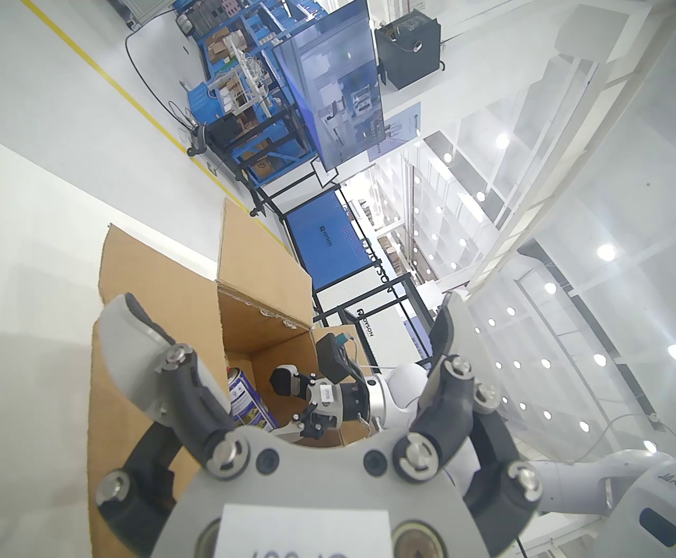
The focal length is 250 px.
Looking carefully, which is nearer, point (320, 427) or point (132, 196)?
point (320, 427)

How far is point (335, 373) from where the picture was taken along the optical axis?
1.059ft

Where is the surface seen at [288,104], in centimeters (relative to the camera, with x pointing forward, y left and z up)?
(257.2, 36.2, 186.3)

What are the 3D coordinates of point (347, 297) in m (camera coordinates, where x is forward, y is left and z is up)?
(3.373, -0.317, -0.191)

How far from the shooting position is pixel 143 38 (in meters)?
2.228

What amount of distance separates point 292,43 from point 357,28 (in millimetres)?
532

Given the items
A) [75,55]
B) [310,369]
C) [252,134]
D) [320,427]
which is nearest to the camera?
[320,427]

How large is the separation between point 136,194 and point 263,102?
75.99 inches

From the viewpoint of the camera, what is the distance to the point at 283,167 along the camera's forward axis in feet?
10.624

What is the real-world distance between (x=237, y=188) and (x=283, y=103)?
1039mm

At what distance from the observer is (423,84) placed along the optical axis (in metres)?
3.054

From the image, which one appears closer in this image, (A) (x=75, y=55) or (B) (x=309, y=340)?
(B) (x=309, y=340)

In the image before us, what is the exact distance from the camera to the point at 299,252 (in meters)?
3.722

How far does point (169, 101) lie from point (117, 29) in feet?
2.117

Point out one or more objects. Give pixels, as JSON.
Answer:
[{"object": "box", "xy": [254, 279]}, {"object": "spray can", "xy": [245, 396]}]

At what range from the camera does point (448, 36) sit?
114.27 inches

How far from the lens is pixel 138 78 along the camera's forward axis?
1.868m

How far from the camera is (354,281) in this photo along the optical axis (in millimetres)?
3397
